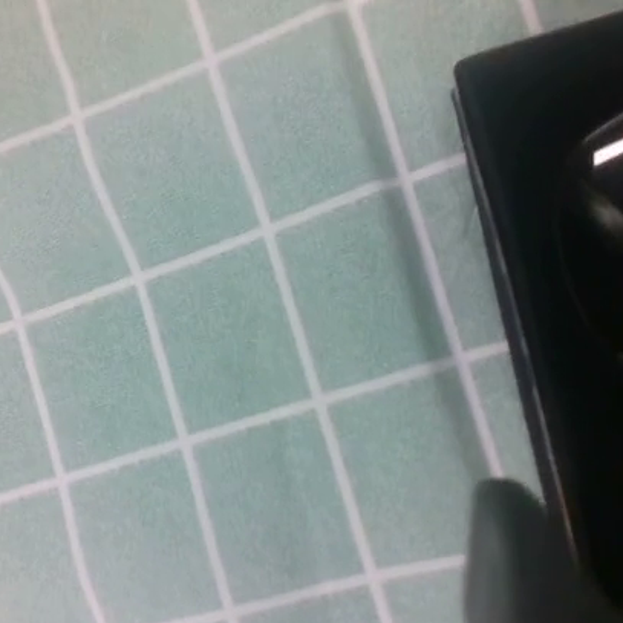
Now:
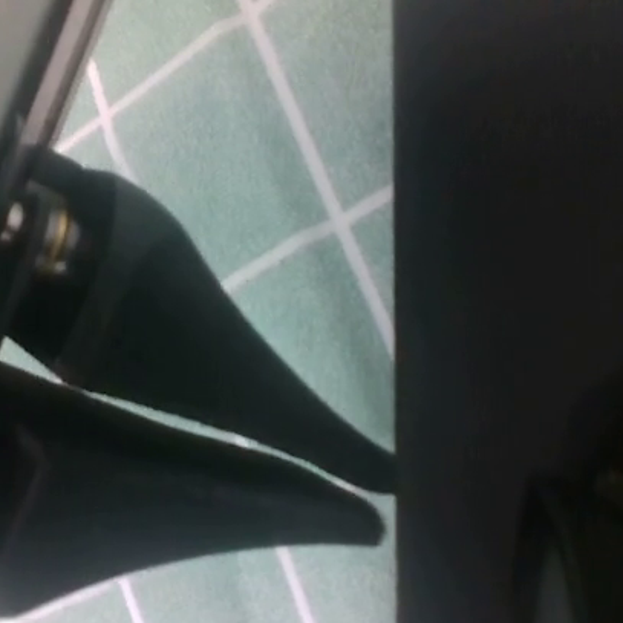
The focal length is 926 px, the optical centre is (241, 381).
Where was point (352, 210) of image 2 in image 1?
[416, 172]
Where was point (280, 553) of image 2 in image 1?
[329, 425]
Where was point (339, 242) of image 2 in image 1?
[403, 195]
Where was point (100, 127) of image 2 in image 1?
[205, 74]
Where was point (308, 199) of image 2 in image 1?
[384, 158]
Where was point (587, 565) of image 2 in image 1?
on the gripper
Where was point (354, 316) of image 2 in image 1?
[411, 250]
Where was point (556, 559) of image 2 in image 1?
on the gripper
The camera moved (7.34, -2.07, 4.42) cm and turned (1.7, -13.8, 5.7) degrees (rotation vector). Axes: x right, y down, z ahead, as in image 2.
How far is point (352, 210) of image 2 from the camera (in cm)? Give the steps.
Same point in image 1: (416, 172)
Lens distortion: small
With the camera's turn undone = (416, 172) rotated by (-1.7, 13.8, -5.7) degrees = (638, 157)
Shift in x = 638 - 352 = 286 px
Pixels from centre = 638 - 241 = 397 px
Depth = (focal length * move right - pixels from centre * move ahead) / shift = (926 * 7.34 - 397 * 4.42) / 286 = (6796.84 - 1754.74) / 286 = 5042.1 / 286 = 17.6 cm
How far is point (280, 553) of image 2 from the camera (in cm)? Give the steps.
Same point in image 1: (329, 425)
Lens distortion: small
With the camera's turn undone = (329, 425) rotated by (-1.7, 13.8, -5.7) degrees = (570, 435)
Shift in x = 570 - 280 = 290 px
Pixels from centre = 570 - 241 = 329 px
Depth = (focal length * move right - pixels from centre * move ahead) / shift = (926 * 7.34 - 329 * 4.42) / 290 = (6796.84 - 1454.18) / 290 = 5342.66 / 290 = 18.4 cm
